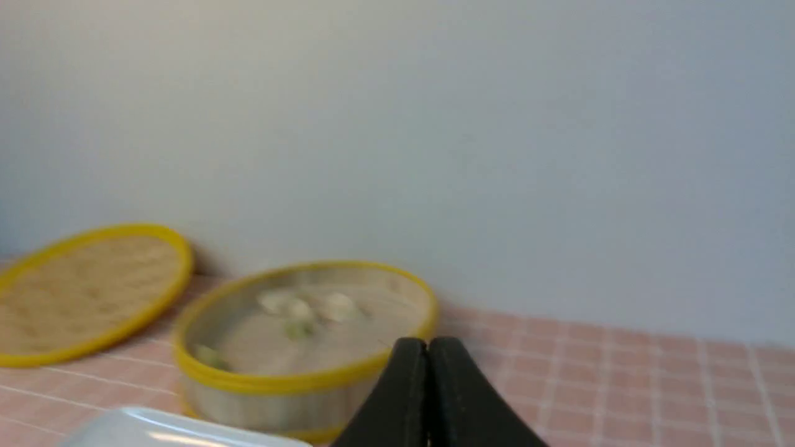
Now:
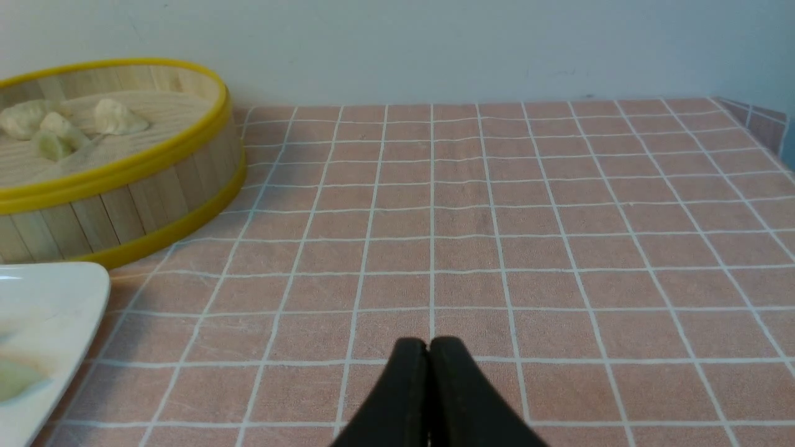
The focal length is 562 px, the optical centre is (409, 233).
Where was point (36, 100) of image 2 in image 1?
[290, 288]
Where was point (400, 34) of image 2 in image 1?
[583, 265]
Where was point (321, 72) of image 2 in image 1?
[508, 286]
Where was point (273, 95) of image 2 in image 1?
[464, 298]
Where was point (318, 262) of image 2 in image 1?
out of view
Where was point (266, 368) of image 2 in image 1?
out of view
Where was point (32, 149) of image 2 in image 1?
[280, 328]
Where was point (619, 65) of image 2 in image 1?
out of view
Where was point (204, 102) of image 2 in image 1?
[411, 304]
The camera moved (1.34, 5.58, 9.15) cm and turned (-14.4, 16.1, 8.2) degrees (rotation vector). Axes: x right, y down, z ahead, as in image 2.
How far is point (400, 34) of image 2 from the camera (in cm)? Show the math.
In image 1: (583, 265)
Lens distortion: small
With the camera's turn undone = (583, 265) rotated by (14.4, -16.1, -8.2) degrees = (414, 110)
Disparity in y = 110 - 34 = 76 px
Pixels from centre = 110 - 233 = -123 px
Depth = (focal length × move down - pixels from centre × move ahead) / disparity = (562 × 5.58 - (-123) × 9.15) / 76 = (3135.96 - (-1125.45)) / 76 = 4261.41 / 76 = 56.1 cm
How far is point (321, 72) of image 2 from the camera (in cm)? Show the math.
In image 1: (508, 286)
Lens distortion: small
With the camera's turn undone = (508, 286) rotated by (14.4, -16.1, -8.2) degrees = (345, 140)
Disparity in y = 140 - 72 = 68 px
Pixels from centre = 140 - 233 = -93 px
Depth = (focal length × move down - pixels from centre × move ahead) / disparity = (562 × 5.58 - (-93) × 9.15) / 68 = (3135.96 - (-850.95)) / 68 = 3986.91 / 68 = 58.6 cm
